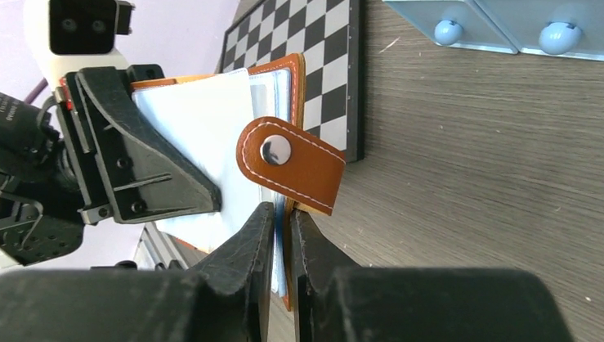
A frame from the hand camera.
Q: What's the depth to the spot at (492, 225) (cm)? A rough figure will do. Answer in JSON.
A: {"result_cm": 24}
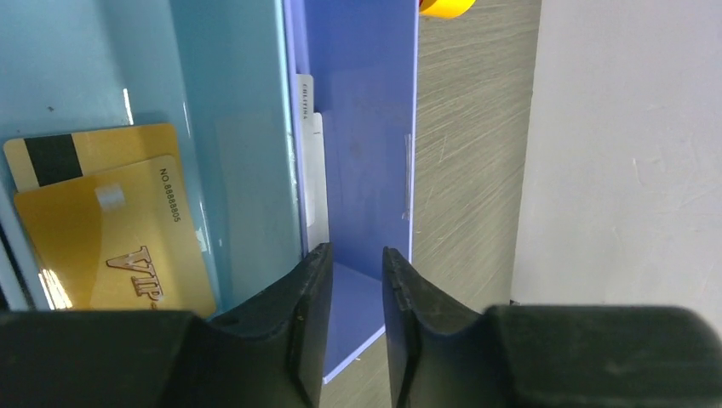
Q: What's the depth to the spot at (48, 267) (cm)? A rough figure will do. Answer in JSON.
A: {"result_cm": 13}
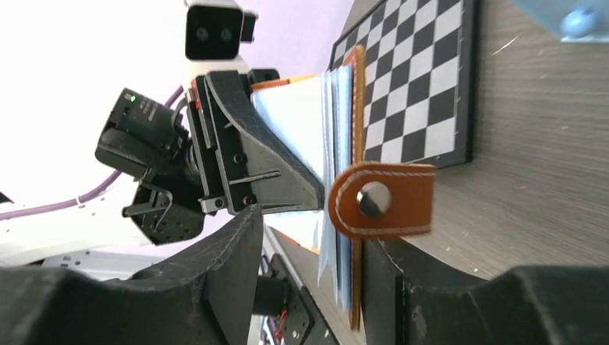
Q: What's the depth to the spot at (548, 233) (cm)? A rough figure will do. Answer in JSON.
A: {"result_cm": 24}
